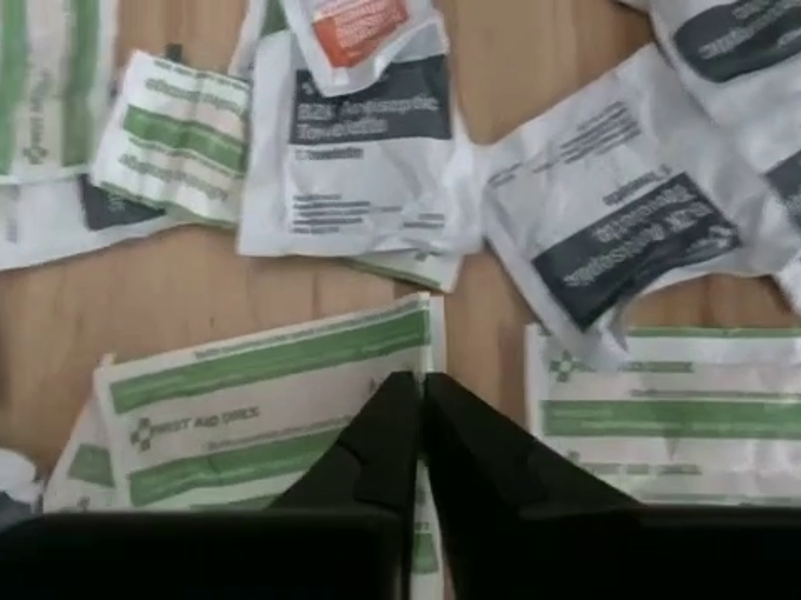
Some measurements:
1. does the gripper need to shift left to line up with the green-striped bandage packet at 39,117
Yes.
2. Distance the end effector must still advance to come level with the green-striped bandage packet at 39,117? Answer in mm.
42 millimeters.
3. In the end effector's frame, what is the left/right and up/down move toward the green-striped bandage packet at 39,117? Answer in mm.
93 millimeters left; 52 millimeters up.
